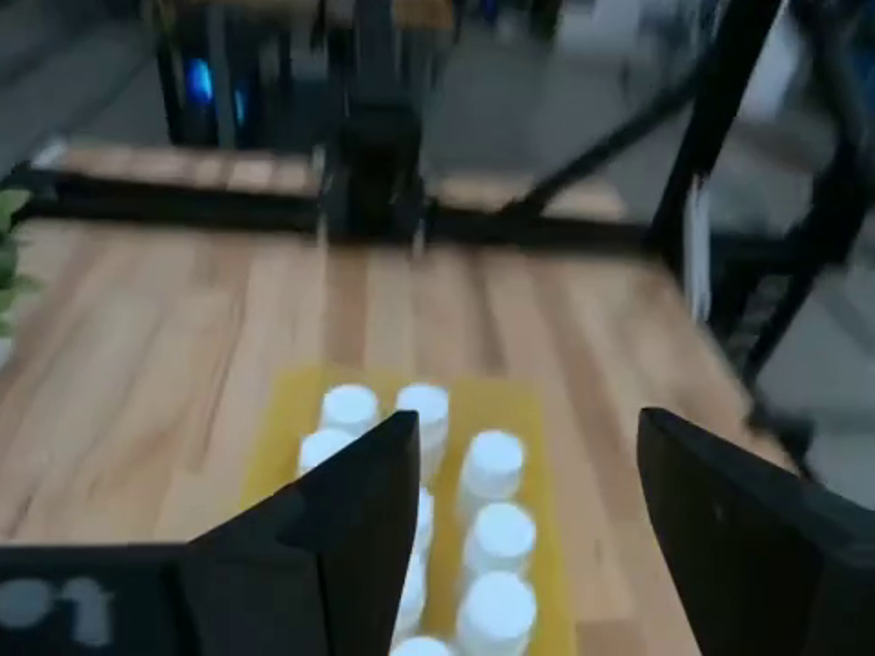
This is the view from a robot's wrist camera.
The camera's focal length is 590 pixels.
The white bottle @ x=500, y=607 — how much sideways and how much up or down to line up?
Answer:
0.1 cm to the left and 17.7 cm down.
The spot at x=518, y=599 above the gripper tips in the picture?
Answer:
No.
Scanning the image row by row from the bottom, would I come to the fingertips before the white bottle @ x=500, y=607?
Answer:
No.
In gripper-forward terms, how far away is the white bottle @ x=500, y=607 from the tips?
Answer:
Around 13.6 cm.
